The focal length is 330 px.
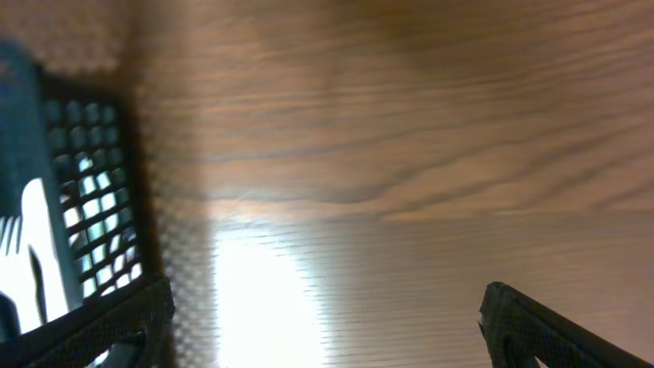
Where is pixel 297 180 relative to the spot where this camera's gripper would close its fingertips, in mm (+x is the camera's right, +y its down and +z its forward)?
(-17, -36, 128)

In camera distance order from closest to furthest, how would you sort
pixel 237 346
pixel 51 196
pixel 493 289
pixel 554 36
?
pixel 493 289, pixel 51 196, pixel 554 36, pixel 237 346

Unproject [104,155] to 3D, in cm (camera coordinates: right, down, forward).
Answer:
(-12.3, -1.5, 18.5)

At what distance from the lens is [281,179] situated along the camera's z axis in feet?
0.73

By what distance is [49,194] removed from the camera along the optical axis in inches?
5.59

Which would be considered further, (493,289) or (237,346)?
(237,346)

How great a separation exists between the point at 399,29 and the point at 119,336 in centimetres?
20.8

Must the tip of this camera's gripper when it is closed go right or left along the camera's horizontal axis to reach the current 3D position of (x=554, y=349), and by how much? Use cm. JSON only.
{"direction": "right", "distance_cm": 4.7}

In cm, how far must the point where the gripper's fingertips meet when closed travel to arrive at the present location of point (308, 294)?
15.0

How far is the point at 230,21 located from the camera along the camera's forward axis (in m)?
0.21

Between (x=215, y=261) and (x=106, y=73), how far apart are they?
0.14m

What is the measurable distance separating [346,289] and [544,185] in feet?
0.50

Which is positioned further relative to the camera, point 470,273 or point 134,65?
point 470,273

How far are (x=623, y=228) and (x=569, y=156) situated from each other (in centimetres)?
6.6

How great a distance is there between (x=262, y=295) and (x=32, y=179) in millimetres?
171

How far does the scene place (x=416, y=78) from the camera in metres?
0.21

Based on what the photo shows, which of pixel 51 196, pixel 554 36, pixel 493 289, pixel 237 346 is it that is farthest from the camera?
pixel 237 346

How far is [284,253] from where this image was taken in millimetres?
232

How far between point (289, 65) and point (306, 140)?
0.05m

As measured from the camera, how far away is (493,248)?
0.23 m

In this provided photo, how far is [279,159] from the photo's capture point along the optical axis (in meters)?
0.22

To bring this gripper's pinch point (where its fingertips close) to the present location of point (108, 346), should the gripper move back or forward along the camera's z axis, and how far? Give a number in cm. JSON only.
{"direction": "back", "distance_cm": 2.5}

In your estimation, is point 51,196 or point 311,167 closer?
point 51,196

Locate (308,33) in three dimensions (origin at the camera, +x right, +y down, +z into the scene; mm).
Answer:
(-10, -93, 207)

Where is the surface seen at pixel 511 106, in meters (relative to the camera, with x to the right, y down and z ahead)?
(0.122, -0.049, 0.214)

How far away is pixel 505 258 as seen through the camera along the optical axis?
23.2 cm

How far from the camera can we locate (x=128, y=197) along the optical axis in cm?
21.0
